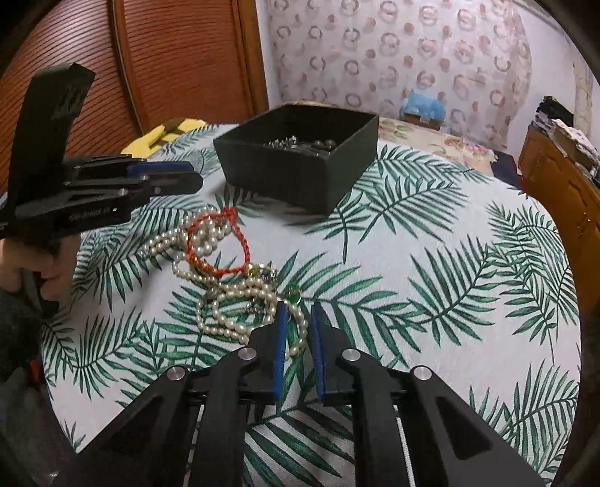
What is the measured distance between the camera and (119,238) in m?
0.210

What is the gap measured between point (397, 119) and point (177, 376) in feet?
7.101

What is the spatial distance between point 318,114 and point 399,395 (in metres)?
0.284

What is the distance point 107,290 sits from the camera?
0.164 metres

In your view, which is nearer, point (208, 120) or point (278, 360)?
point (278, 360)

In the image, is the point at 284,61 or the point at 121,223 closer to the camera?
the point at 121,223

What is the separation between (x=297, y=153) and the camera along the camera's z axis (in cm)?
15.8

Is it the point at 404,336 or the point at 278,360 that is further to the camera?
the point at 404,336

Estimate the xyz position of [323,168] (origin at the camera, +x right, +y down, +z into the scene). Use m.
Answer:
(0.018, -0.059, 0.156)

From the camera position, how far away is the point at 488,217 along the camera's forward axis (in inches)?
6.90

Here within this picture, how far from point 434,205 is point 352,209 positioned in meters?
0.085

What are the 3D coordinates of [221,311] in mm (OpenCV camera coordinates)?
(-52, 39, 146)

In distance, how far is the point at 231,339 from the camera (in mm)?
133

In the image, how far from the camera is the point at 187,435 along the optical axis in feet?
0.168

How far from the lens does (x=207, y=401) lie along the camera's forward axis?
0.054 metres

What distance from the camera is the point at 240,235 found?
18.7 centimetres

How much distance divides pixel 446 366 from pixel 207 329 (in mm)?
152

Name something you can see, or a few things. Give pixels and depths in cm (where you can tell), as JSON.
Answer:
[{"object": "red braided cord bracelet", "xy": [225, 244]}, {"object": "small green bead", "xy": [293, 292], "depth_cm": 15.0}, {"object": "bench", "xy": [432, 262], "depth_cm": 15.3}]
